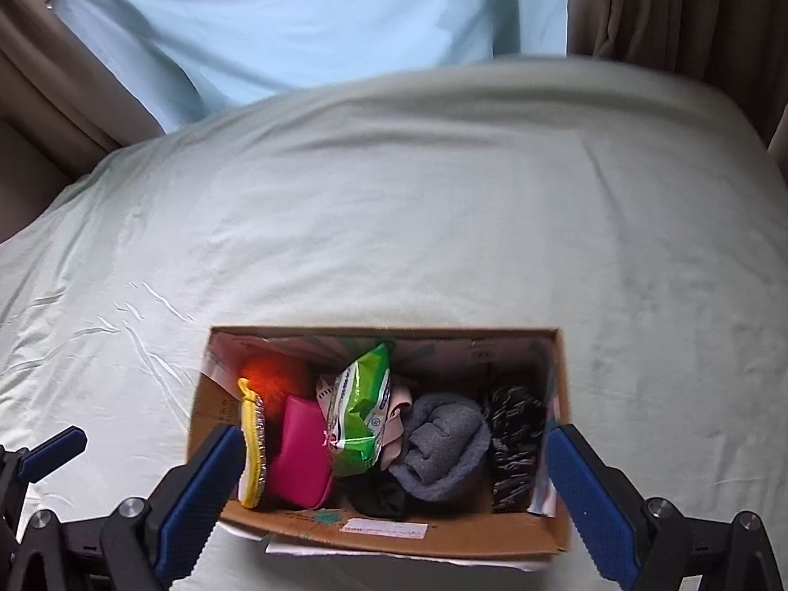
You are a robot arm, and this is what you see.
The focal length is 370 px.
Which object lies further away from the lens, the light blue cloth at x=305, y=14 or the pink pouch at x=298, y=475?
the light blue cloth

The green packet at x=359, y=401: how long in cm?
~10.0 centimetres

